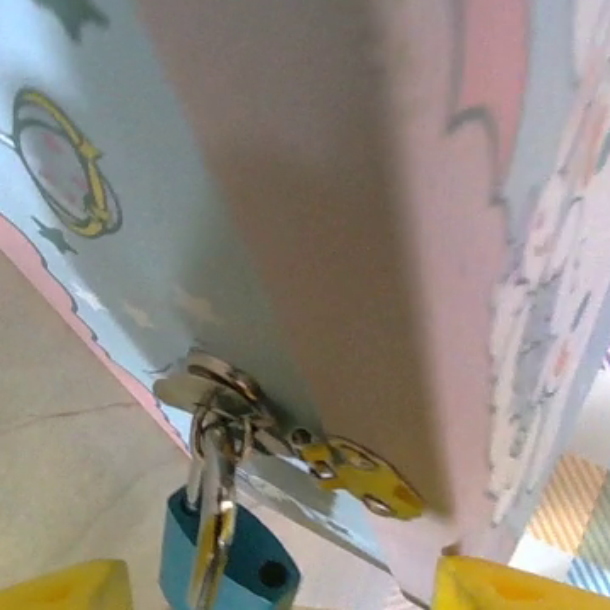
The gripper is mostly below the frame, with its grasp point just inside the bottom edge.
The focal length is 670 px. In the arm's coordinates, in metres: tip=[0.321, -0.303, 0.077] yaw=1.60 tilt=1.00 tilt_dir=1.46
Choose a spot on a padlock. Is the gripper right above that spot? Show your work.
Padlock: pixel (226, 583)
Where the gripper would land: (195, 546)
Error right in the image: about 0.003 m
Error up in the image: about -0.009 m
Image right, in the arm's axes = (cos(yaw), sin(yaw)) = (cos(1.60), sin(1.60)) = (-0.029, 1.000)
Image up, in the arm's axes = (-sin(yaw), cos(yaw)) = (-1.000, -0.029)
Move = error right * image right + error up * image up = 0.003 * (-0.029, 1.000) + (-0.009) * (-1.000, -0.029) = (0.009, 0.003) m
Target = tip + move = (0.321, -0.303) + (0.009, 0.003) = (0.330, -0.300) m
Distance to move = sqrt(0.009^2 + 0.003^2) = 0.009 m
Lined up (within 0.02 m)? 0.009 < 0.02, so yes
